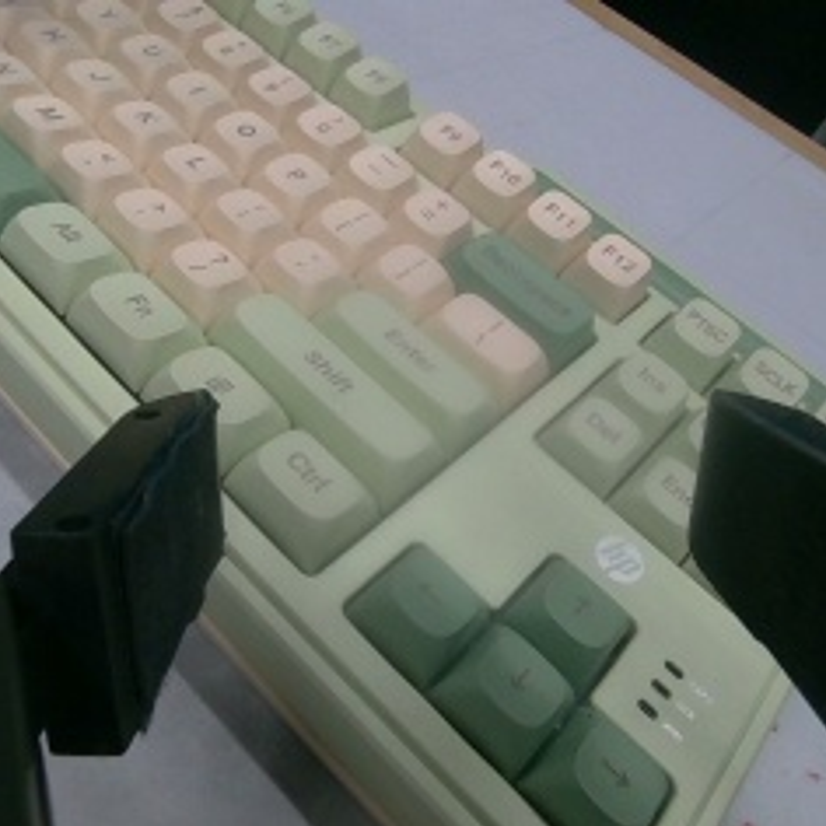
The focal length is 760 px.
The real-world width of the Ctrl key @ (x=302, y=498) is close to 2.2 centimetres.
The range from the camera to the keyboard @ (x=169, y=201) is 16.4 centimetres.
